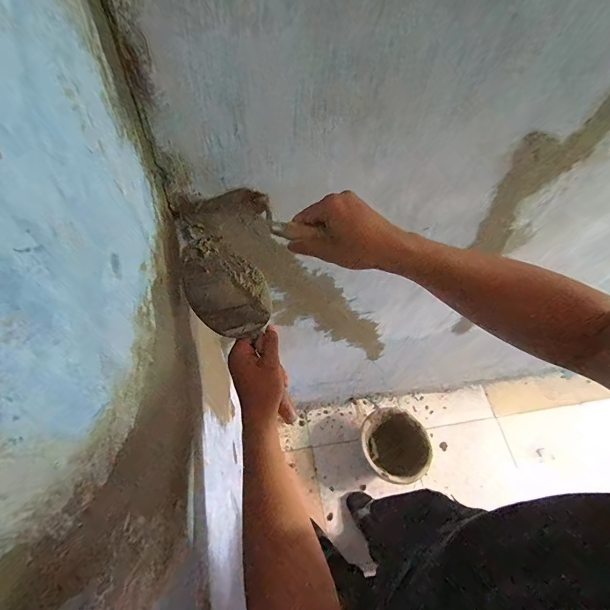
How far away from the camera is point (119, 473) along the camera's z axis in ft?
0.736

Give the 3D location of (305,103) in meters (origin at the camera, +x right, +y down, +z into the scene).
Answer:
(0.001, -0.225, 0.401)

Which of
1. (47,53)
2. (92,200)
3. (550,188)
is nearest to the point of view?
(47,53)

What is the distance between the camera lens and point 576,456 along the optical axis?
1.479 meters

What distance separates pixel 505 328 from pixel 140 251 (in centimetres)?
39.3

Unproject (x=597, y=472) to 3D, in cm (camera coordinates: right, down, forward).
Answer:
(118.1, 67.5, 144.6)

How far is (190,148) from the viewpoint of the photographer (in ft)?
1.376

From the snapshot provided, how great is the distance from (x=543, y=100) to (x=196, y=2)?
422 mm

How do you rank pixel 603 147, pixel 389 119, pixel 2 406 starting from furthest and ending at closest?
pixel 603 147 → pixel 389 119 → pixel 2 406

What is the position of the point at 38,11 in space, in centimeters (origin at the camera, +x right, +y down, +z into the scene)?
(-14.8, -16.2, 19.8)

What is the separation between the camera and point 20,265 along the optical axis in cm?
15.4

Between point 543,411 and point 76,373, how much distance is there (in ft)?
5.927

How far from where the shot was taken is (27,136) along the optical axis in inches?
6.81

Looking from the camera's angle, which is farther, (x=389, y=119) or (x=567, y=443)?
(x=567, y=443)

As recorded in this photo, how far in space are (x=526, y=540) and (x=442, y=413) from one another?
1.338 m

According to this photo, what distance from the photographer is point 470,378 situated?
158.0 cm

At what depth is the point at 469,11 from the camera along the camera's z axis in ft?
1.164

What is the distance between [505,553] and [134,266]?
430mm

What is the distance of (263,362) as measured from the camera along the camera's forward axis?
0.490 m

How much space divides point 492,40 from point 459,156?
156 mm

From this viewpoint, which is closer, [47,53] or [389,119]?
[47,53]

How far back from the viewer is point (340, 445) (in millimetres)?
1472

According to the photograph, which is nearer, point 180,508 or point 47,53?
point 47,53
